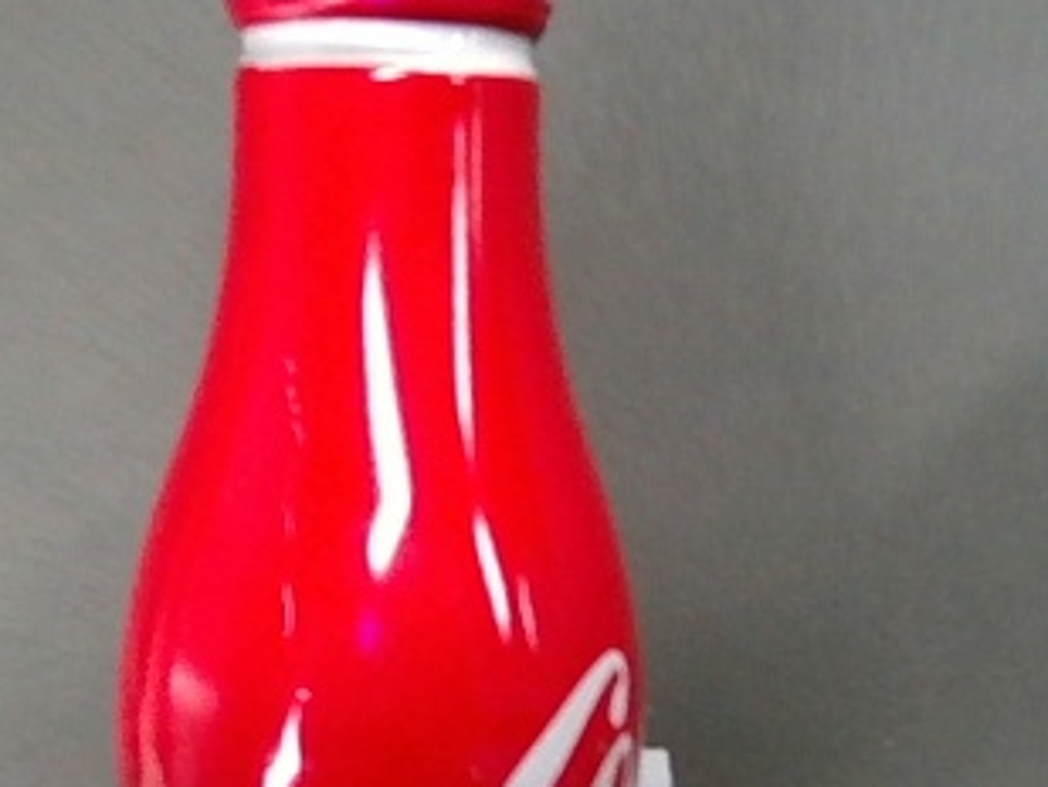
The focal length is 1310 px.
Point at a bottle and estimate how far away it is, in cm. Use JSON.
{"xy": [381, 683], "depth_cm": 9.7}
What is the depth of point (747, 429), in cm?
16.8
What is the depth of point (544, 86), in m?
0.162
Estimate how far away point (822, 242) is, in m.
0.164
